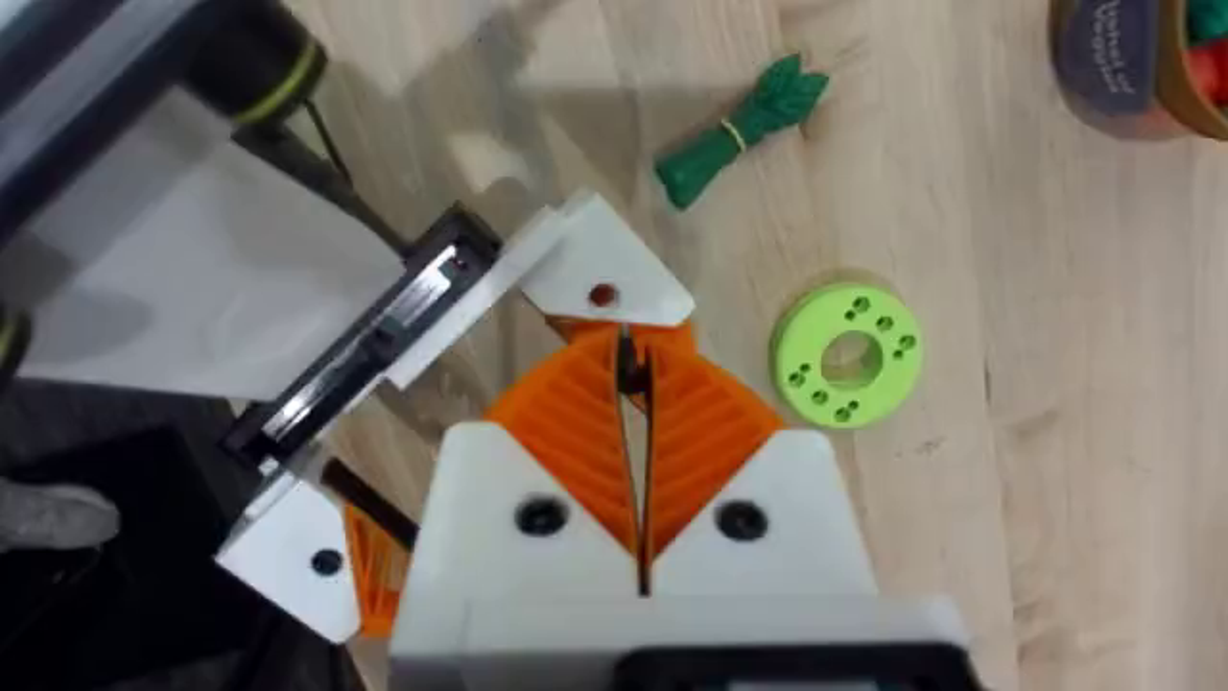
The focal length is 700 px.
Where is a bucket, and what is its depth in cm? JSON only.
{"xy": [1133, 56], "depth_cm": 32.9}
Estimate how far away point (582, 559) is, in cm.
13.0
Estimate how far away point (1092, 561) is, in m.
0.499
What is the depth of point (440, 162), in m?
0.384
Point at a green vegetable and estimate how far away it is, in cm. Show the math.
Location: (739, 125)
Opposite edges: (664, 192), (813, 71)
Size in pixels = √((813 - 664)² + (192 - 71)²) = 192 px
True size ≈ 9.8 cm
Depth = focal length × true size / size in pixels = 700 × 9.8 / 192 = 35.7 cm
